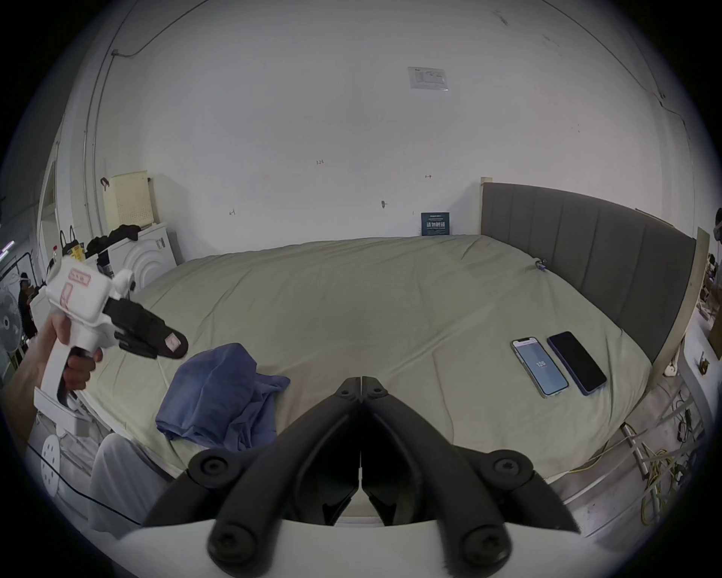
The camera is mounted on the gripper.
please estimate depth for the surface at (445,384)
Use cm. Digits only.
31.0
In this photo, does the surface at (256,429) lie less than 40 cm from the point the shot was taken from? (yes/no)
Yes.
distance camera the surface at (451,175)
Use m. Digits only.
1.065
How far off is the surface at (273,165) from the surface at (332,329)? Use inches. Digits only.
44.3
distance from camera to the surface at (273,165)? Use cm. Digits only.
106.9
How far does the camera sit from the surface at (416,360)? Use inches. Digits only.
14.3
